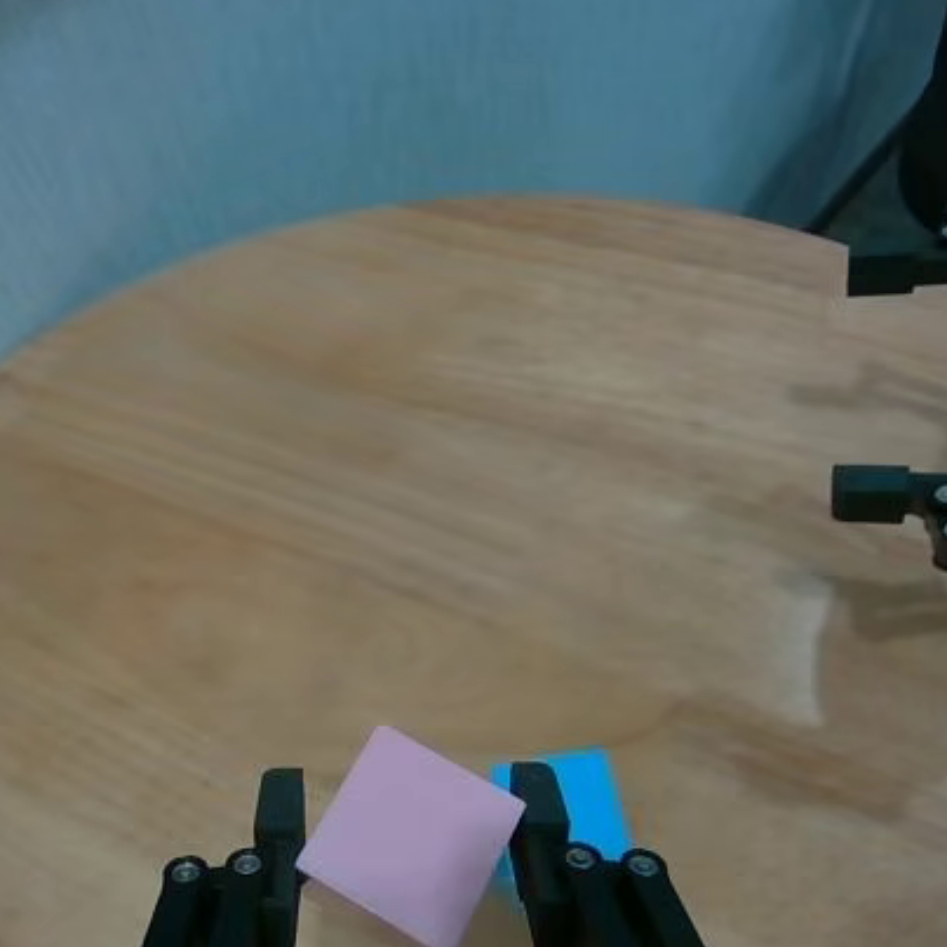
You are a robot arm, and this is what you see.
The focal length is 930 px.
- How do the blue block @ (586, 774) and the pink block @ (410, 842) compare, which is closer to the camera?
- The pink block
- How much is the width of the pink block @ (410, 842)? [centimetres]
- Approx. 2.9 cm
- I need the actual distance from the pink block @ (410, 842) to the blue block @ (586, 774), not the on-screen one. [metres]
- Approx. 0.091 m
